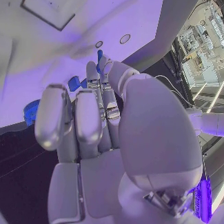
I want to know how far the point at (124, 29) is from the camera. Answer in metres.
~0.124m

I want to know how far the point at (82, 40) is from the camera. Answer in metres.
~0.106m

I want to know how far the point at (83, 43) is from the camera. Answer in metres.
~0.113m

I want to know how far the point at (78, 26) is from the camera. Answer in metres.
~0.084m

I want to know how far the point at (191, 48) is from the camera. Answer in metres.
~2.121m

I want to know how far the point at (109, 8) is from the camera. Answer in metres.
~0.078m

